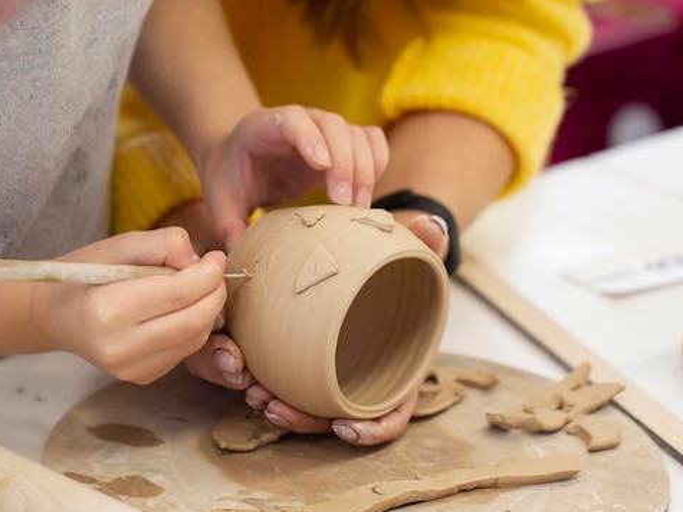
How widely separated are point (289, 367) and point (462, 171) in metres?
0.39

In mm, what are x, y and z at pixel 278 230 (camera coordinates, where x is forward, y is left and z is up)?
(772, 43, 17)

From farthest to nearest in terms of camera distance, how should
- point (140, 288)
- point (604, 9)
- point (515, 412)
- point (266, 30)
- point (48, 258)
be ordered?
point (604, 9), point (266, 30), point (48, 258), point (515, 412), point (140, 288)

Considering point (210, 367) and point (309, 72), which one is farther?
point (309, 72)

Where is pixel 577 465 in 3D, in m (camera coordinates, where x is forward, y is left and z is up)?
(0.75, -0.16, -0.14)

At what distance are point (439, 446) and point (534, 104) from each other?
0.45 m

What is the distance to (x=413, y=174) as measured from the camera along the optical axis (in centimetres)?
106

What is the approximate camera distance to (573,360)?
0.94m

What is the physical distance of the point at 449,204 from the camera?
1.04 meters

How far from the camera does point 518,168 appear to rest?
1144mm

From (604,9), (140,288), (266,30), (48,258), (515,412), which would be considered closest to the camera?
(140,288)

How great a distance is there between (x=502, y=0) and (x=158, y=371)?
61 cm

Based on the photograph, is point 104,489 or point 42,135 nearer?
point 104,489

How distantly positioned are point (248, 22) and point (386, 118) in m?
0.18

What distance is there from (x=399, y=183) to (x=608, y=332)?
0.24 metres

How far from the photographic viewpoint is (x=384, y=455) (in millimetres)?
787

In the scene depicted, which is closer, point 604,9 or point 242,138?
point 242,138

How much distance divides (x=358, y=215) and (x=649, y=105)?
148cm

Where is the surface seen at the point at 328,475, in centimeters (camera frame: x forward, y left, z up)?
(76, 1, -15)

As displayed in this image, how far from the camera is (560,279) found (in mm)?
1099

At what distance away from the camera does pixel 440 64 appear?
1.13 meters

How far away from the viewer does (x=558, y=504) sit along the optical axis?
72cm

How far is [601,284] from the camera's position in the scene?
3.53 feet
